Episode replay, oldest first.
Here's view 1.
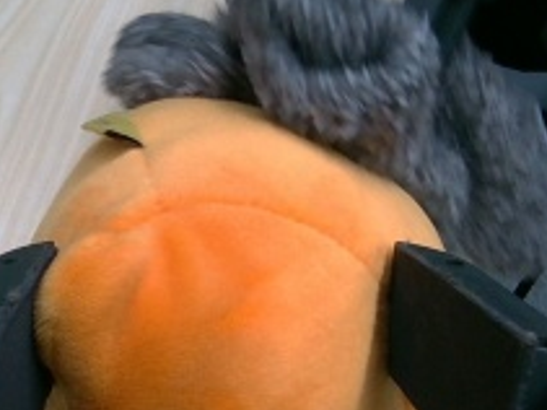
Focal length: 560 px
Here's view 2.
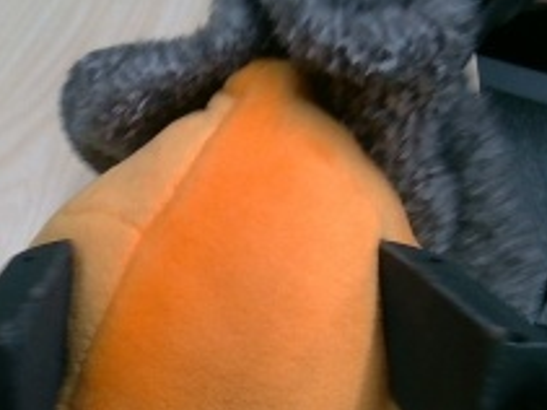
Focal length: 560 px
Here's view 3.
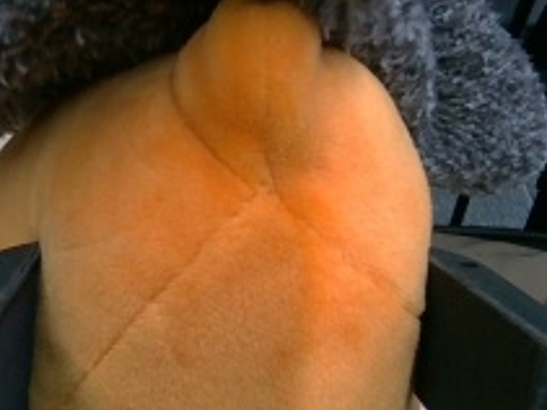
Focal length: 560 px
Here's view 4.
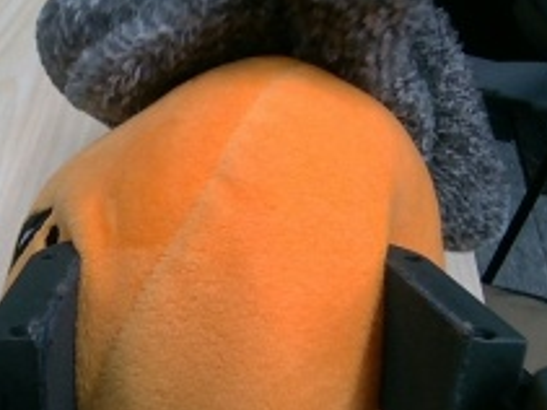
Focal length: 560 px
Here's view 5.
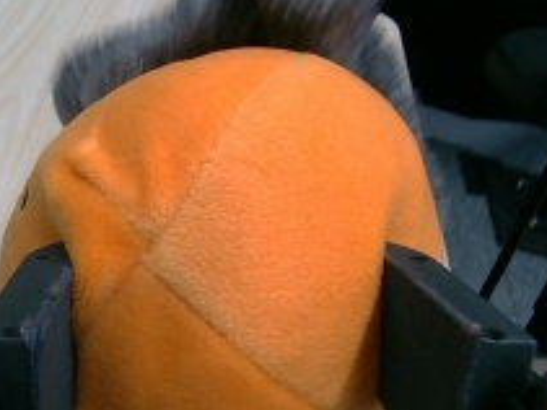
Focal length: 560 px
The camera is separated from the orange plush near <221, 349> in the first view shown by 8 centimeters.
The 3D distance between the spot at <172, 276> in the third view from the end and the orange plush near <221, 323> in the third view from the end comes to 1 centimeter.
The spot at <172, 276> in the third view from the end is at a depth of 7 centimeters.
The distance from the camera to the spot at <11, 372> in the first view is 7 centimeters.
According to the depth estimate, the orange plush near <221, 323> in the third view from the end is 7 centimeters from the camera.
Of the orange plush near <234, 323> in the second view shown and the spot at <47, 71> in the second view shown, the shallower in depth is the orange plush near <234, 323> in the second view shown.
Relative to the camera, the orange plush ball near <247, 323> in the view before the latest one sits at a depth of 8 centimeters.
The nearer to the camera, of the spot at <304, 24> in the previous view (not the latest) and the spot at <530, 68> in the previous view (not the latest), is the spot at <304, 24> in the previous view (not the latest).
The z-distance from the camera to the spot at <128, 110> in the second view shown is 14 centimeters.
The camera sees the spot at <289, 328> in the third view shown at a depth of 8 centimeters.
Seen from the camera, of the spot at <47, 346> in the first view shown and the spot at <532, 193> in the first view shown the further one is the spot at <532, 193> in the first view shown.
